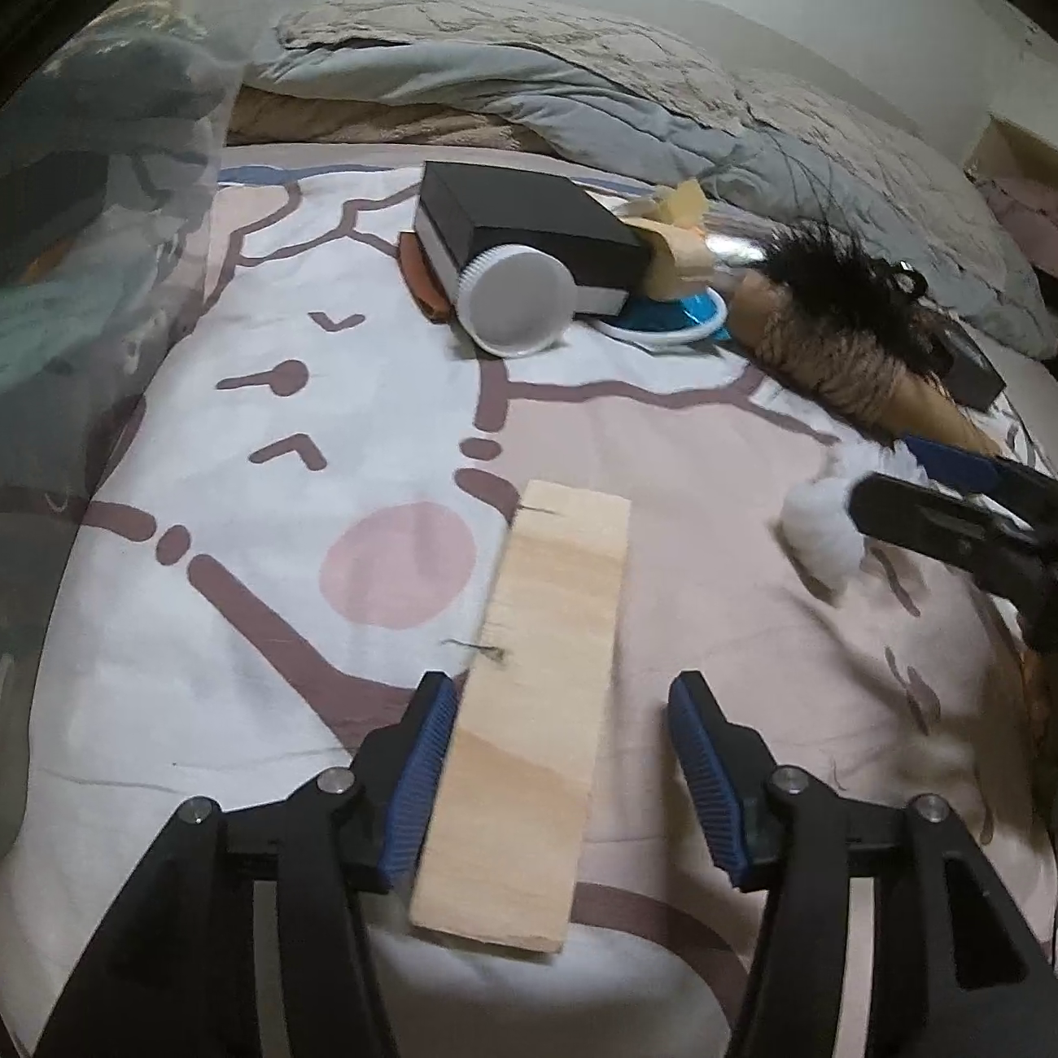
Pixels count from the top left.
With the gripper opened to 13 millimetres, will the wooden block at column 497, row 872 fit between the fingers?
no

